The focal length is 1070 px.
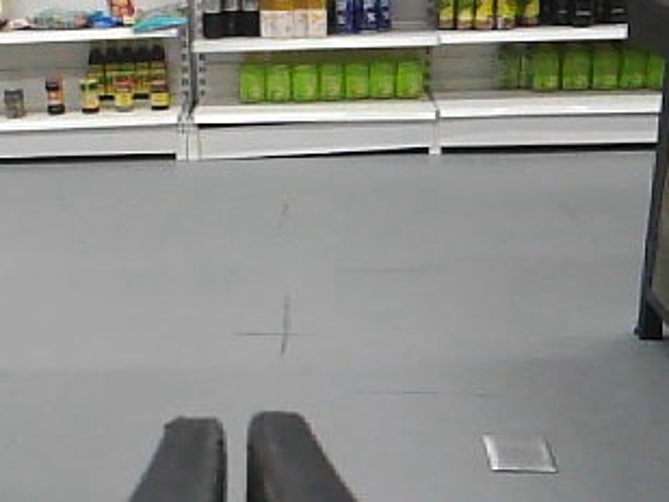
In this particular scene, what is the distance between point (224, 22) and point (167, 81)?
330 mm

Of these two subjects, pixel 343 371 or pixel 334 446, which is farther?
pixel 343 371

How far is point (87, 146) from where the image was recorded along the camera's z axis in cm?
384.2

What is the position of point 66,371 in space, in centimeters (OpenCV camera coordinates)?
(-57.8, 26.0, 226.7)

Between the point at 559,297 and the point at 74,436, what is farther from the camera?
the point at 559,297

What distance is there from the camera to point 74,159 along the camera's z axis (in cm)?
390.5

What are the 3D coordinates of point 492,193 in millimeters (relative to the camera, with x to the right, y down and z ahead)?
(495, -183, 3458)

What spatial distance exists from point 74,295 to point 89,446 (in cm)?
77.4

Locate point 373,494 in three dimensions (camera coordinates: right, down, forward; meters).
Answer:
(0.063, 0.412, 1.840)

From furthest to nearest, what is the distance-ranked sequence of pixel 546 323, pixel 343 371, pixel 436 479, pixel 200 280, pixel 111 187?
pixel 111 187
pixel 200 280
pixel 546 323
pixel 343 371
pixel 436 479

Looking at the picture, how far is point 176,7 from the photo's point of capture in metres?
4.055

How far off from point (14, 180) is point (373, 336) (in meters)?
1.792

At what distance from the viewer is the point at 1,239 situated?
309.2 centimetres

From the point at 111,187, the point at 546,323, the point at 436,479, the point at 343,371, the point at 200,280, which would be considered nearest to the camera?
the point at 436,479

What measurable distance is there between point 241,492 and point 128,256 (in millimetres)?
2887

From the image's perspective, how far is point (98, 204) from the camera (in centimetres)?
338.9

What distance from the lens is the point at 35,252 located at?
117.61 inches

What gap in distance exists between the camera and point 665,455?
6.451 feet

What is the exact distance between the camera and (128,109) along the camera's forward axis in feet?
12.919

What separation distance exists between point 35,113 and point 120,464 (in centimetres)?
240.3

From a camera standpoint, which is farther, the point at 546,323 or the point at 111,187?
the point at 111,187

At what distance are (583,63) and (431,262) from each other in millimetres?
1499

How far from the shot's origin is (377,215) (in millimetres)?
3262
